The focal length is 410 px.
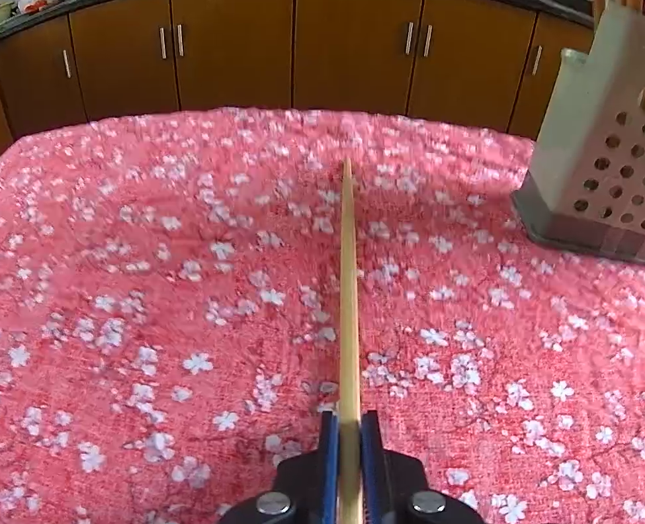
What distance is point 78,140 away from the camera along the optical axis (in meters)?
0.300

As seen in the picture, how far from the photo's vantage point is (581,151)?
17.0 cm

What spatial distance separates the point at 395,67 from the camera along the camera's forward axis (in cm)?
118.8

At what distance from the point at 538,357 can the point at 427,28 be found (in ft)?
4.067

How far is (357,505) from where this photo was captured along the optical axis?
0.093 m

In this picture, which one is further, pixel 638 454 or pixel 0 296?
pixel 0 296

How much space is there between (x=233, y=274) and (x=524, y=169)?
22.8 cm

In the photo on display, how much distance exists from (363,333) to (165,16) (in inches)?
51.26

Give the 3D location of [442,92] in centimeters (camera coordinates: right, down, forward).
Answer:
(38.5, -57.8, 124.1)

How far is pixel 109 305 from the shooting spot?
0.545ft

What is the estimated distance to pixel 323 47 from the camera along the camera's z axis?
115.0cm

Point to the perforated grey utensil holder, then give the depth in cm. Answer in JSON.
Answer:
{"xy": [642, 165], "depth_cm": 16.4}

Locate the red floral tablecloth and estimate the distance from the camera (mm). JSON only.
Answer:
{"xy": [86, 324], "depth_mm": 157}

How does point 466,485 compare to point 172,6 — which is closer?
point 466,485

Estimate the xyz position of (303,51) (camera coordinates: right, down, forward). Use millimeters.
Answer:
(-68, -664, 1158)

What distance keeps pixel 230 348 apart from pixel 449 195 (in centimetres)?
16.1

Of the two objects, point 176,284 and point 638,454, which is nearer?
point 638,454

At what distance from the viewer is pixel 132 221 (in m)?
0.212

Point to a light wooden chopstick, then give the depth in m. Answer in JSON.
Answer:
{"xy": [349, 304], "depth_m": 0.153}

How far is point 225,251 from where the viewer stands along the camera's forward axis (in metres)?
0.193
